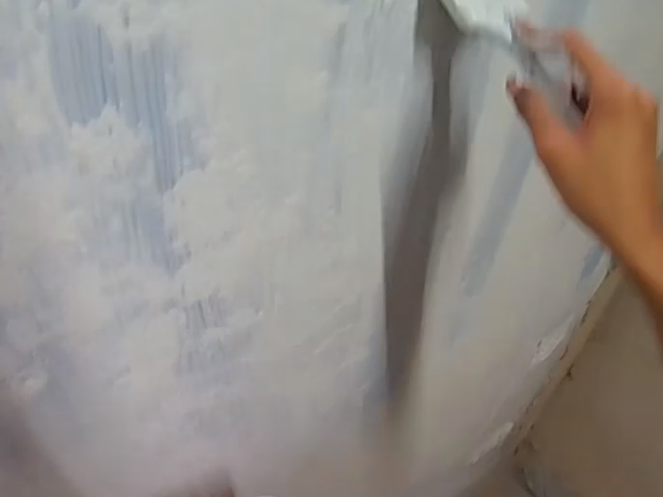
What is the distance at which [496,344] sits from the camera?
3.011ft

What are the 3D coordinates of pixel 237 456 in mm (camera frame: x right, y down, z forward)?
(-114, 242, 664)

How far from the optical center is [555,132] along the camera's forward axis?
0.323m

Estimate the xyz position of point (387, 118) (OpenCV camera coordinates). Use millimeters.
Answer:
(41, -99, 443)

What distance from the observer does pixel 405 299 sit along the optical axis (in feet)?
2.119

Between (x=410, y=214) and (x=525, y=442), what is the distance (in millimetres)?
1306

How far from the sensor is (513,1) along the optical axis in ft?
1.212

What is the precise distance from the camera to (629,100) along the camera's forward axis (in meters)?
0.309

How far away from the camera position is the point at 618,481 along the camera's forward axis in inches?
55.29

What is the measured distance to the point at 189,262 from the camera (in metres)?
0.428

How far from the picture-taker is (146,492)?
60.5 cm

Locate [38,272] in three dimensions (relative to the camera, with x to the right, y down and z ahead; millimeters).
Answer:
(-191, 13, 352)

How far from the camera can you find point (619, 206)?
31.3cm
